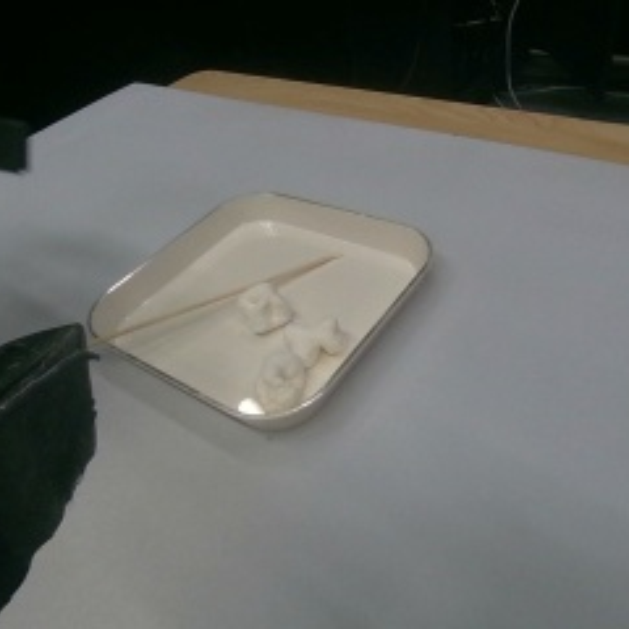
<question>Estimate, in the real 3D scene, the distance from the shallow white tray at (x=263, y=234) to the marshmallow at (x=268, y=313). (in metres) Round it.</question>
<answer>0.08 m</answer>
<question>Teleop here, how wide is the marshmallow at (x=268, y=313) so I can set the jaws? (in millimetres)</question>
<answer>24 mm</answer>
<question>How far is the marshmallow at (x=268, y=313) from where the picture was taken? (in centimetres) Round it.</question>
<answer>30 cm</answer>
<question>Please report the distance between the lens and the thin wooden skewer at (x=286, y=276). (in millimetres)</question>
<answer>331 mm</answer>
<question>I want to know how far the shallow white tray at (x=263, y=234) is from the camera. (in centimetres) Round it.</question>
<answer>37 cm</answer>
